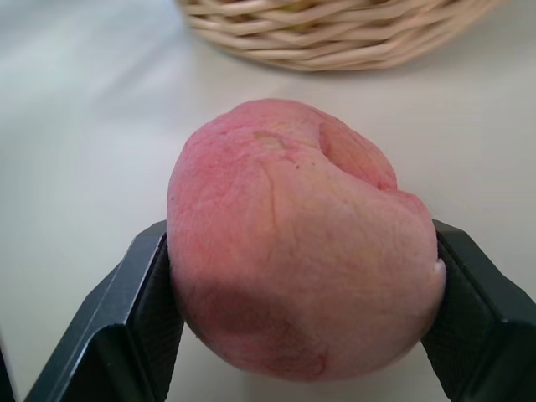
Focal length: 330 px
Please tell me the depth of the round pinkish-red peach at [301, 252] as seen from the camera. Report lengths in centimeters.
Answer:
5.7 cm
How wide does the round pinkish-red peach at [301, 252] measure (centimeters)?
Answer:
5.4 cm
